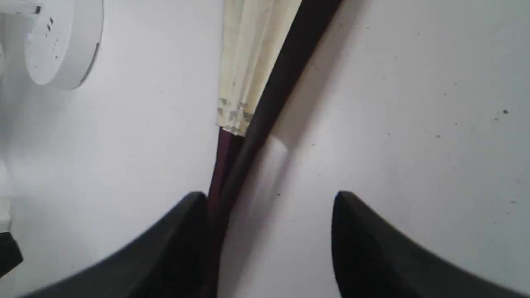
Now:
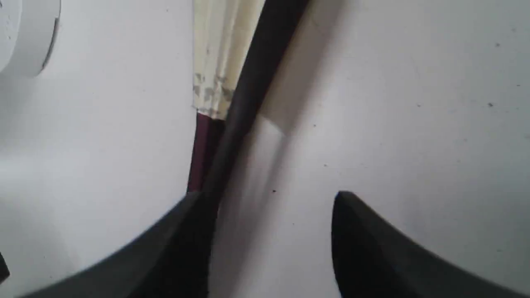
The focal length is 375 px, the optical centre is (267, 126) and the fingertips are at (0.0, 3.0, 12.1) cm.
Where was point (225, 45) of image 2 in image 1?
[247, 79]
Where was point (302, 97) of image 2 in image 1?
[305, 123]
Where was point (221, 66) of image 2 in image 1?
[243, 95]
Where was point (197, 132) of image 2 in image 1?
[220, 145]
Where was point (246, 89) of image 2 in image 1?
[263, 113]
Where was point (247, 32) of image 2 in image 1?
[265, 72]
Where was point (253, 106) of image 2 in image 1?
[267, 127]
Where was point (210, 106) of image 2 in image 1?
[233, 125]
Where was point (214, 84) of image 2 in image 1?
[237, 108]
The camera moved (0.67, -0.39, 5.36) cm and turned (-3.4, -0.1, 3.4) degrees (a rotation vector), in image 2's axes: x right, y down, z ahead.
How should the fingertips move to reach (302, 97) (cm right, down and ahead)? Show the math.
Match in image 1: (305, 123)
Lens distortion: small
Corrected for the turn = (305, 123) rotated by (3.4, 0.1, -3.4) degrees = (305, 98)
Shift in x = 305 - 302 = 3 px, too small to triangulate
Depth ≈ 17.8 cm
Right of the camera = (x - centre x) × depth / focal length = (302 - 267) × 17.8 / 375 = 1.7 cm
Down from the camera = (y - centre y) × depth / focal length = (97 - 126) × 17.8 / 375 = -1.4 cm
From the fingertips = (right, down, depth) - fingertips = (1.7, -1.4, 17.8) - (0.0, 3.0, 12.1) = (1.7, -4.4, 5.7) cm
Between the fingers? no
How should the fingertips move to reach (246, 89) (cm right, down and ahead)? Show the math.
Match in image 1: (263, 113)
Lens distortion: small
Corrected for the turn = (263, 113) rotated by (3.4, 0.1, -3.4) degrees = (262, 91)
Shift in x = 262 - 246 = 16 px
Pixels from centre = 262 - 267 = -5 px
Depth = (focal length × move right - pixels from centre × move ahead) / shift = (375 × 0.67 - (-5) × 5.36) / 16 = (251.25 - (-26.8)) / 16 = 278.05 / 16 = 17.4 cm
Right of the camera = (x - centre x) × depth / focal length = (246 - 267) × 17.4 / 375 = -1.0 cm
Down from the camera = (y - centre y) × depth / focal length = (89 - 126) × 17.4 / 375 = -1.7 cm
From the fingertips = (right, down, depth) - fingertips = (-1.0, -1.7, 17.4) - (0.0, 3.0, 12.1) = (-1.0, -4.7, 5.3) cm
Between the fingers? no
